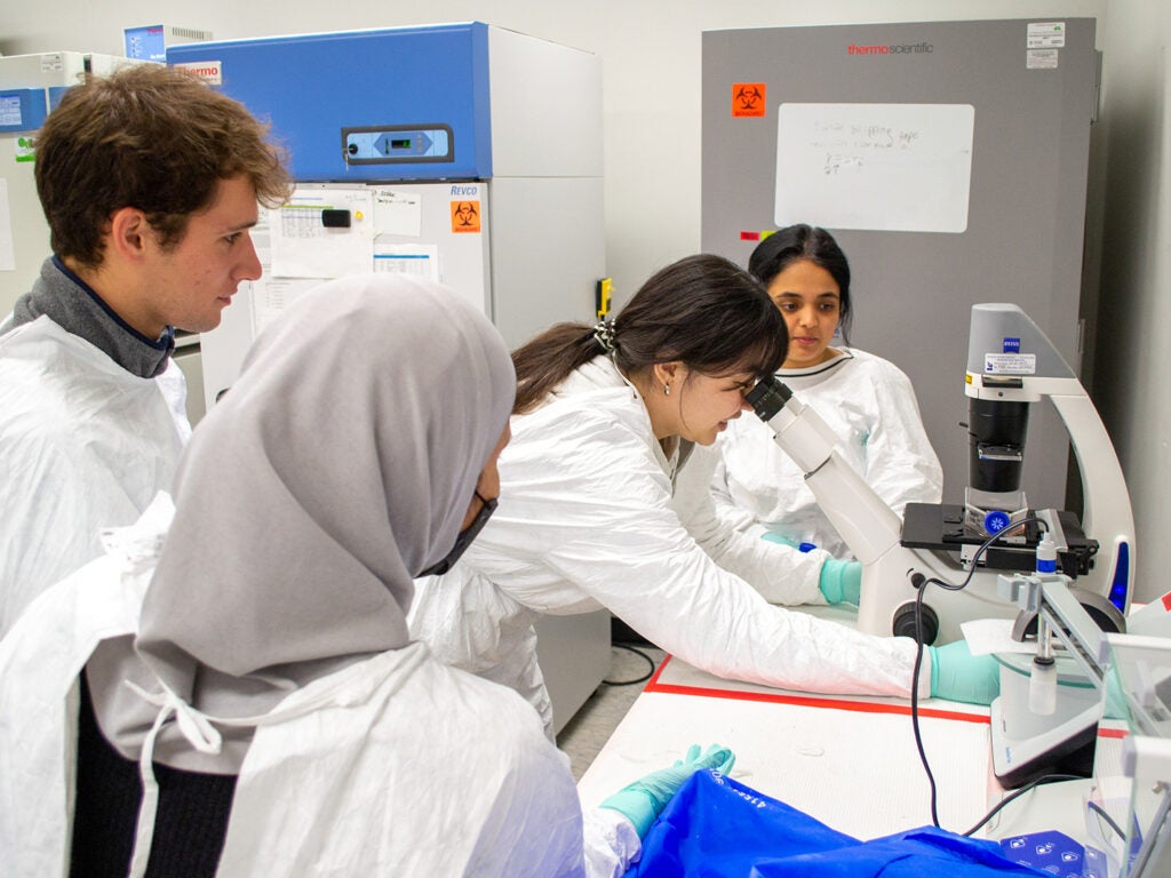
The black face mask at (464,539) lies at a distance from the black cable at (921,646) of about 0.70 meters.
The camera sees the black cable at (921,646) at a depth of 2.02 meters.
The black face mask and the woman with long dark hair at (643,504) differ in depth, and the closer of them is the black face mask.
The distance between the lens and the microscope is 2.05 meters.
The extra depth of pixel (566,342) over the teal nitrile glove at (666,785) is 0.46 meters.
